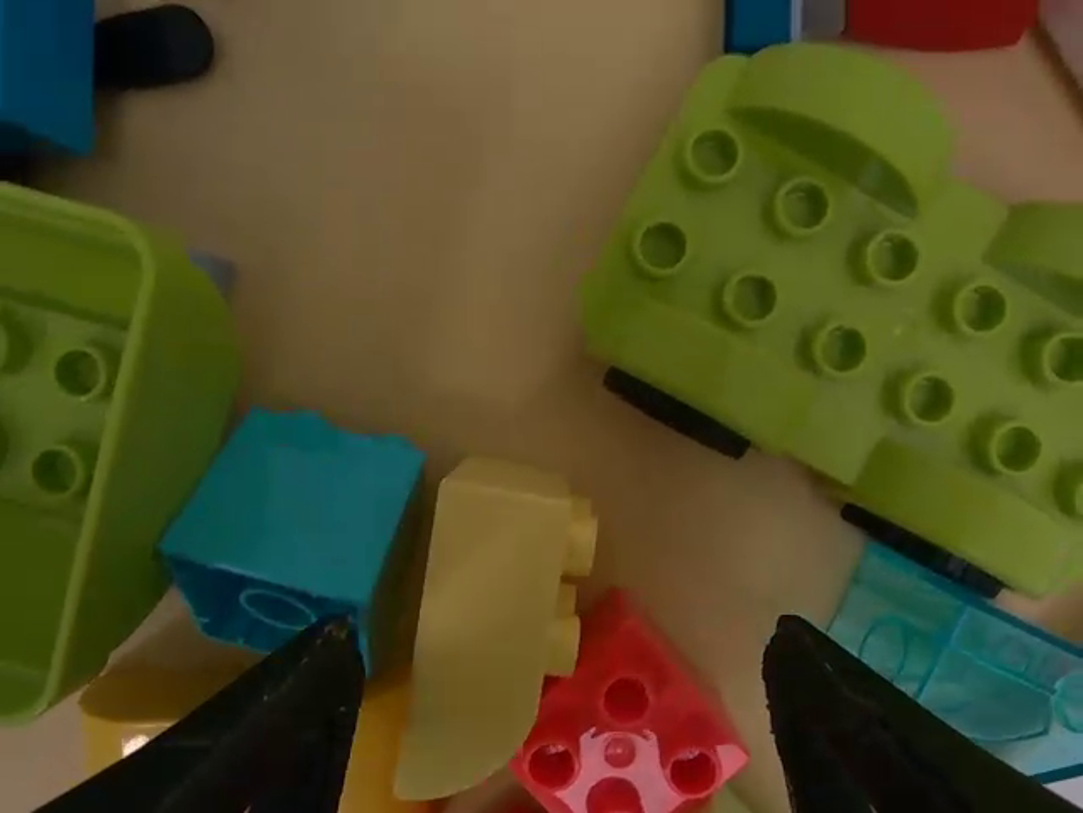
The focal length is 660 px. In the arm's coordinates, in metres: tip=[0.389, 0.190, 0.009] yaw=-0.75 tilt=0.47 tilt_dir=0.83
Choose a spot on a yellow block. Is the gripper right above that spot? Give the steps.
Yellow block: pixel (483, 625)
Where the gripper would land: (559, 644)
Gap right in the picture ≈ -0.011 m
Gap up in the picture ≈ 0.003 m
Picture right, in the arm's axes = (cos(yaw), sin(yaw)) = (cos(-0.75), sin(-0.75)) = (0.732, -0.682)
Picture up, in the arm's axes = (-sin(yaw), cos(yaw)) = (0.682, 0.732)
Move = gap right · picture right + gap up · picture up = -0.011 · (0.732, -0.682) + 0.003 · (0.682, 0.732) = (-0.006, 0.010) m
Goal = tip + move = (0.389, 0.190) + (-0.006, 0.010) = (0.383, 0.200) m
Length of the move = √((-0.006)² + 0.010²) = 0.012 m
Lined up (within 0.02 m)? 0.012 < 0.02, so yes
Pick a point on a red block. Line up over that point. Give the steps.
Red block: pixel (628, 720)
Where the gripper would land: (559, 644)
Gap right in the picture ≈ 0.011 m
Gap up in the picture ≈ -0.015 m
Picture right, in the arm's axes = (cos(yaw), sin(yaw)) = (cos(-0.75), sin(-0.75)) = (0.732, -0.682)
Picture up, in the arm's axes = (-sin(yaw), cos(yaw)) = (0.682, 0.732)
Move = gap right · picture right + gap up · picture up = 0.011 · (0.732, -0.682) + (-0.015) · (0.682, 0.732) = (-0.002, -0.018) m
Goal = tip + move = (0.389, 0.190) + (-0.002, -0.018) = (0.387, 0.172) m
Length of the move = √((-0.002)² + (-0.018)²) = 0.018 m
Lined up before the move (within 0.02 m)? 0.018 < 0.02, so yes
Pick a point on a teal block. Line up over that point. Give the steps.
Teal block: pixel (295, 517)
Where the gripper would land: (559, 644)
Gap right in the picture ≈ -0.043 m
Gap up in the picture ≈ 0.019 m
Picture right, in the arm's axes = (cos(yaw), sin(yaw)) = (cos(-0.75), sin(-0.75)) = (0.732, -0.682)
Picture up, in the arm's axes = (-sin(yaw), cos(yaw)) = (0.682, 0.732)
Move = gap right · picture right + gap up · picture up = -0.043 · (0.732, -0.682) + 0.019 · (0.682, 0.732) = (-0.019, 0.043) m
Goal = tip + move = (0.389, 0.190) + (-0.019, 0.043) = (0.370, 0.233) m
Length of the move = √((-0.019)² + 0.043²) = 0.047 m
Lined up before the move (within 0.02 m)? 0.047 ≥ 0.02, so no
